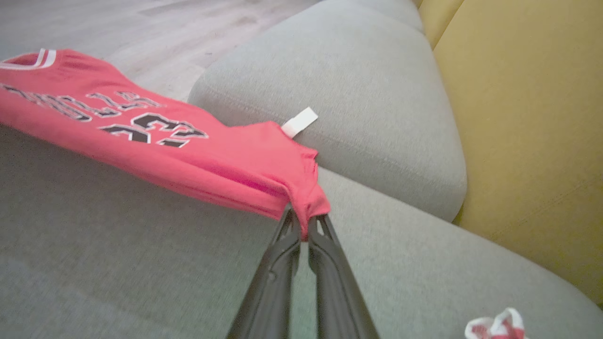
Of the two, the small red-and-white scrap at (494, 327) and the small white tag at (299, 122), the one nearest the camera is the small red-and-white scrap.
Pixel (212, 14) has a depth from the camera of 1513 millimetres.
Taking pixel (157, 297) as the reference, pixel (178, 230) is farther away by 32 millimetres.
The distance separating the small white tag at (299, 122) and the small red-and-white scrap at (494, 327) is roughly 343 millimetres.
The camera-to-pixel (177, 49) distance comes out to 1108 millimetres.
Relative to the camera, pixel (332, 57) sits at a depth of 520 millimetres.
